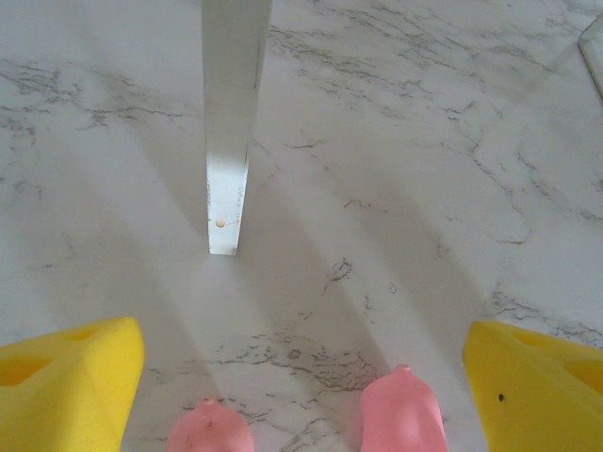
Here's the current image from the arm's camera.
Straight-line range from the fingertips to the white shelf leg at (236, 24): 2.9 inches.
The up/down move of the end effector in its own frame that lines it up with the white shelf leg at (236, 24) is 2.8 inches up.
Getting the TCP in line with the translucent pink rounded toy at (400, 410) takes 1.4 inches to the right and 2.0 inches down.
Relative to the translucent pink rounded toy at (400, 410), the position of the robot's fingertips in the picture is higher.
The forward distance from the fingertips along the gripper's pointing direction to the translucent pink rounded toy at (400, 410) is 0.6 inches.
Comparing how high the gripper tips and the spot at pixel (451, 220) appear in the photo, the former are lower.
